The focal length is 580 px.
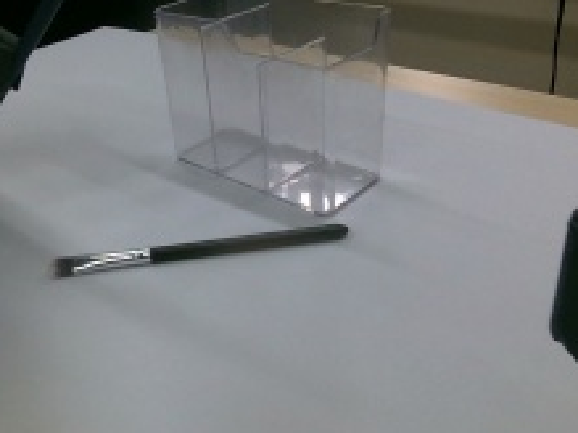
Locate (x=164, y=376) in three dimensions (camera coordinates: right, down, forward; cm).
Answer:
(-4.9, 6.3, 22.5)

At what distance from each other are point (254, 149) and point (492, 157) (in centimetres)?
14.8

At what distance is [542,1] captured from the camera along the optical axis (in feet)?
4.526

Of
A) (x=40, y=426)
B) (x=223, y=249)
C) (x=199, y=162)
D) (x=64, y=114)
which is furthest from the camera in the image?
(x=64, y=114)

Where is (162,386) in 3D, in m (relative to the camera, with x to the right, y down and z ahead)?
(-0.049, 0.066, 0.221)

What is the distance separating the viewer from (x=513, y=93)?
50.4cm

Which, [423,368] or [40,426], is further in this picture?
[423,368]

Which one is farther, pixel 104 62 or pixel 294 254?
pixel 104 62

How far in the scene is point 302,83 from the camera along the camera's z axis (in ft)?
0.917

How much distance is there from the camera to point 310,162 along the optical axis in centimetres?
30.2

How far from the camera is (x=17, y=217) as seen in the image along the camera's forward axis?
325 millimetres

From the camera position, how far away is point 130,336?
243 millimetres

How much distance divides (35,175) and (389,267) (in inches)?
9.44

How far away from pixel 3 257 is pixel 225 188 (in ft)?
0.433

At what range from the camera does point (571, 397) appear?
21.7 centimetres

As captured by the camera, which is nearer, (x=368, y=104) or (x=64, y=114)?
(x=368, y=104)

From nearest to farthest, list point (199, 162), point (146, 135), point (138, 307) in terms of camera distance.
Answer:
1. point (138, 307)
2. point (199, 162)
3. point (146, 135)

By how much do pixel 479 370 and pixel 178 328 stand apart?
0.395 ft

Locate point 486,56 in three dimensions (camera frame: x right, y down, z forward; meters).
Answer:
(0.498, -0.409, 1.515)

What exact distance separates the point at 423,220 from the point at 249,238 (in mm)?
93

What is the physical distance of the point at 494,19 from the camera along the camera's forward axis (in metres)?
1.461

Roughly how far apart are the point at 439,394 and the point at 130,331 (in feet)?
0.415

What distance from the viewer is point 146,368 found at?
0.749ft
